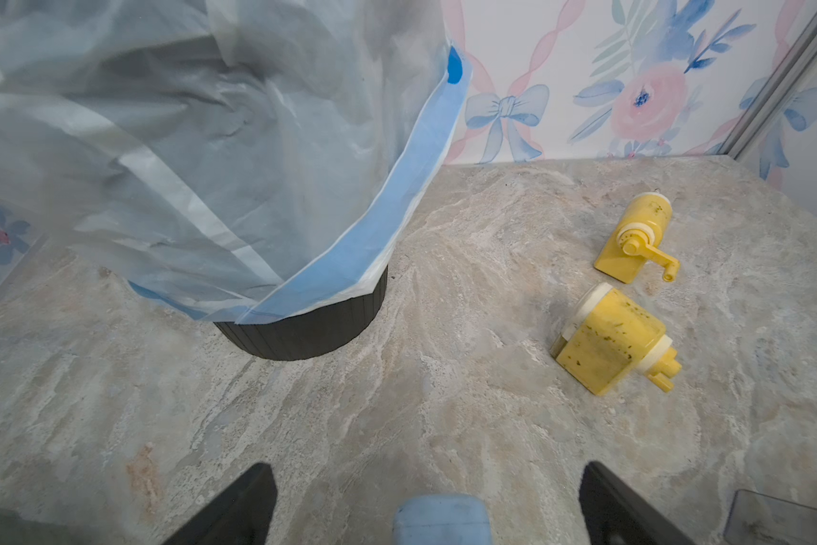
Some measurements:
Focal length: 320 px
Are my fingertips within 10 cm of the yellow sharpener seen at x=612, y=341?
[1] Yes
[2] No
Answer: [2] No
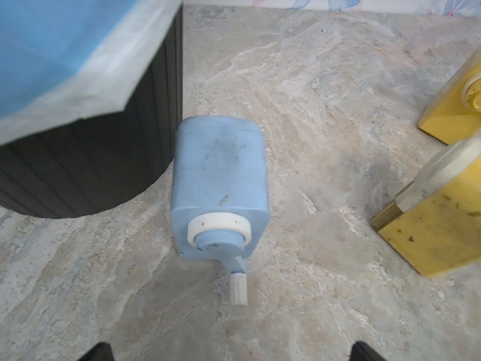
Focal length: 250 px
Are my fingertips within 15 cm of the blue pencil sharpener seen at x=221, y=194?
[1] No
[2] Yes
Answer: [2] Yes
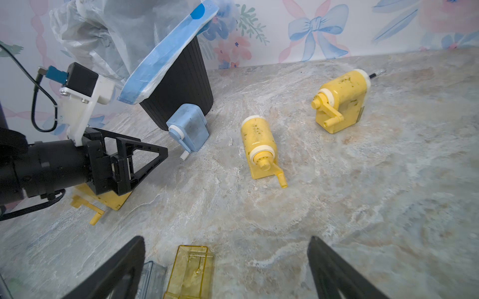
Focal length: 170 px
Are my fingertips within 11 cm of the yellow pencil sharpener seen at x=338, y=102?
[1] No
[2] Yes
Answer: [1] No
